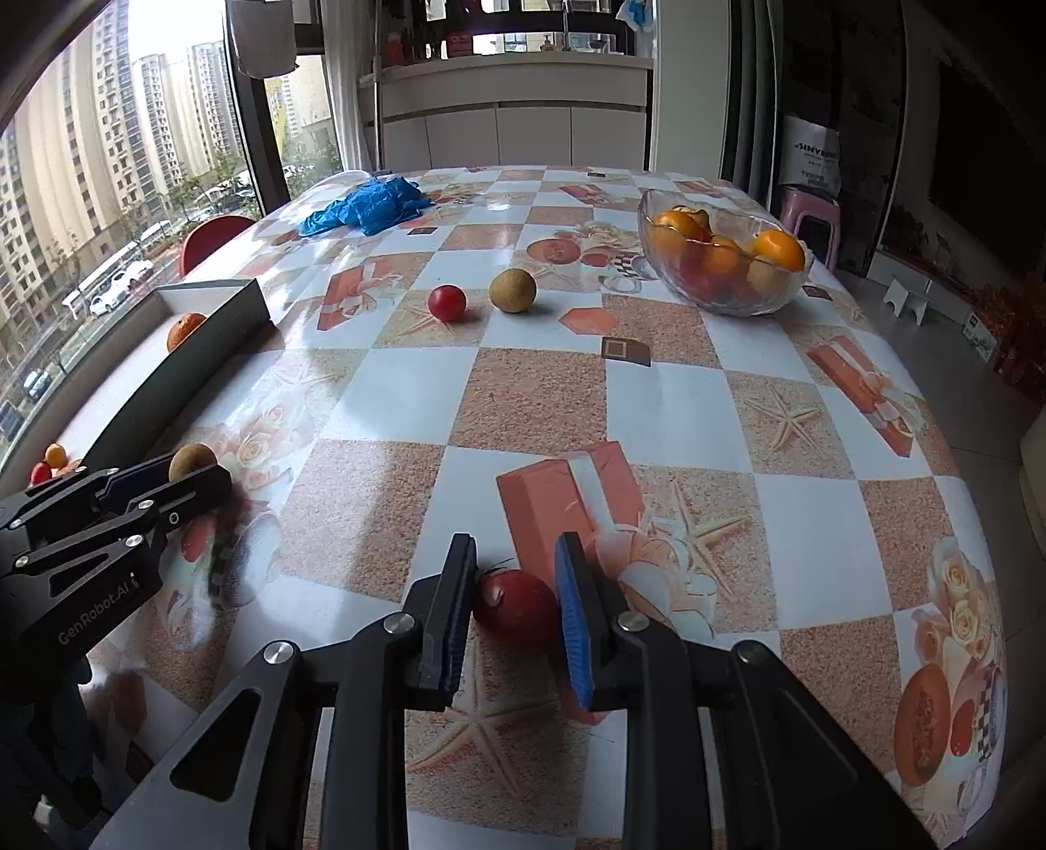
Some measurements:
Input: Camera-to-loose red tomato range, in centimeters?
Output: 21.1 cm, roughly.
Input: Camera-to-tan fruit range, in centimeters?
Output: 20.8 cm, roughly.
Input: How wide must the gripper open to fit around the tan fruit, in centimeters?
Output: Approximately 2.7 cm.
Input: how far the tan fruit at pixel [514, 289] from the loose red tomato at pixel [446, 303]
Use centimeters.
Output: Roughly 3.8 cm in a straight line.
